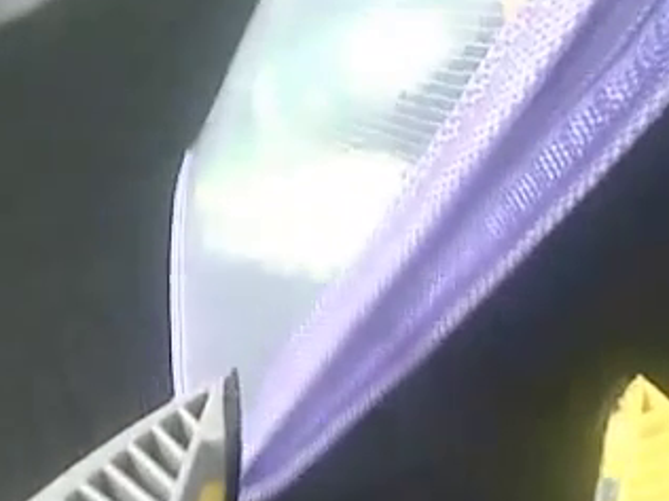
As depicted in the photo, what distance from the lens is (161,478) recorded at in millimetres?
106

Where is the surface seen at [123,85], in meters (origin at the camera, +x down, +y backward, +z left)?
(-0.065, -0.379, 0.083)

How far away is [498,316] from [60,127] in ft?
0.633

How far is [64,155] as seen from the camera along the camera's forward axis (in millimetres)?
368

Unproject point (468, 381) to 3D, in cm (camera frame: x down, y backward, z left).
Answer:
(3.7, -27.3, -3.8)

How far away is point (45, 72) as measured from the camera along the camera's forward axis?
39.3 cm

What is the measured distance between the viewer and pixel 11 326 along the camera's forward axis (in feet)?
1.093

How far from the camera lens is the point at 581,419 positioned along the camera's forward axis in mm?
259

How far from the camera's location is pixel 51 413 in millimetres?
310

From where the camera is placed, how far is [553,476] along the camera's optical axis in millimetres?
254

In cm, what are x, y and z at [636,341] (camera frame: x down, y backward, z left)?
(2.5, -26.7, -8.4)

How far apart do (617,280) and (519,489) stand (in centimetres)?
6.8

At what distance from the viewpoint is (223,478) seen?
0.385 feet

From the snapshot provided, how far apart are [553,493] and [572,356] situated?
0.130 feet

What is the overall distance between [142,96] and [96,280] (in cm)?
8.1

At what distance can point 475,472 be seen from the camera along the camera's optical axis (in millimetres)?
260
